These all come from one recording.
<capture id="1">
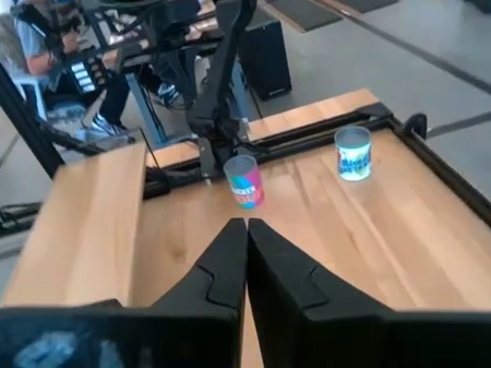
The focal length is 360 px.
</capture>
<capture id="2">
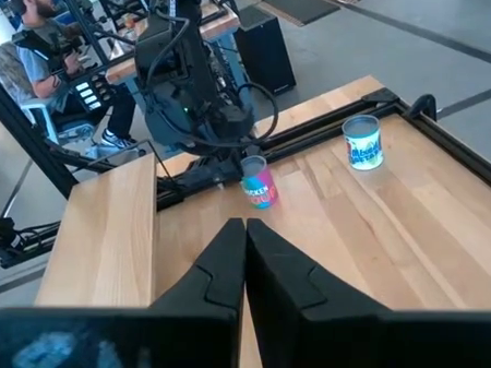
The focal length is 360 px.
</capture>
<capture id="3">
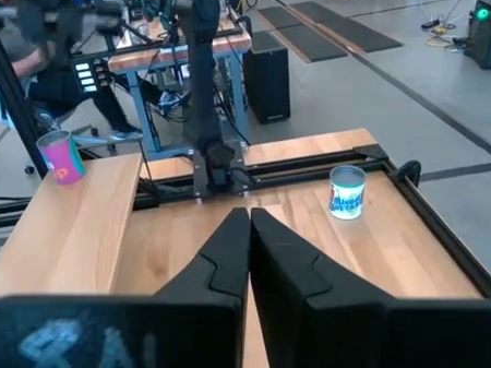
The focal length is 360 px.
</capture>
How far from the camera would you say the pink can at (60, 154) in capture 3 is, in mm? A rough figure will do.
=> It's roughly 641 mm from the lens.
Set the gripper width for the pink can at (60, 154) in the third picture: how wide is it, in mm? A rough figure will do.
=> That'd be about 58 mm.
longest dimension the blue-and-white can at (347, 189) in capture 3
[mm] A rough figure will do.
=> Roughly 106 mm at its longest.
